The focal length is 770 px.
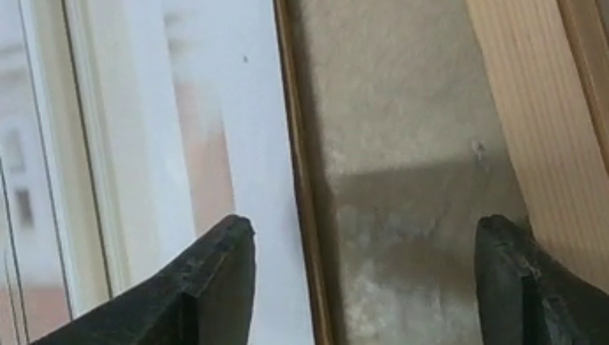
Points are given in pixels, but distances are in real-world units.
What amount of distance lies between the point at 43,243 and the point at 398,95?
10.1cm

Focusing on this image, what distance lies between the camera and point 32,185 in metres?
0.20

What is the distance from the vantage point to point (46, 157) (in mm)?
194

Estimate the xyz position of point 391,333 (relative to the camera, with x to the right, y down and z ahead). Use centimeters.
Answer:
(1.9, 3.4, 16.1)

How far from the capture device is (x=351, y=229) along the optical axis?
0.16 meters

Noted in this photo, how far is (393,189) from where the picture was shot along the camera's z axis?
0.514 ft

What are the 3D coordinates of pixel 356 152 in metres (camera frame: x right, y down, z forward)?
(0.011, -0.004, 0.159)

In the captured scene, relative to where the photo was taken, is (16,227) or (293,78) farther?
(16,227)

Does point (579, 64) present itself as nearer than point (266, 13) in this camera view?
Yes

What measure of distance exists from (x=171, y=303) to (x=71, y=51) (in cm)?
10.5

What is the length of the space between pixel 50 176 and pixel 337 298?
0.08 meters

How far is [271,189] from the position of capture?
0.545ft

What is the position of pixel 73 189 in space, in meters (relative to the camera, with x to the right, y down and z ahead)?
(-0.056, 0.004, 0.192)

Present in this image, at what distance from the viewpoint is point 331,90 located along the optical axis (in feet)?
0.52

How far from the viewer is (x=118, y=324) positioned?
9.3 centimetres

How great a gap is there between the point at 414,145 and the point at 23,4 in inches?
4.08

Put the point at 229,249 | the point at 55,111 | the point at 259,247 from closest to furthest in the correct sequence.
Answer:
1. the point at 229,249
2. the point at 259,247
3. the point at 55,111

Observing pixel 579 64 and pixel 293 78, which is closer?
pixel 579 64

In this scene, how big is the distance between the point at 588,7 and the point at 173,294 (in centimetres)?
8.6

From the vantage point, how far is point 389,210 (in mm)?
158

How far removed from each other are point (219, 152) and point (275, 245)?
0.95 inches

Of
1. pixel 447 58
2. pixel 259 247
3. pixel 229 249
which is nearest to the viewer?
pixel 229 249

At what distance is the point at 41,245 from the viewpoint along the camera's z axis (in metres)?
0.20
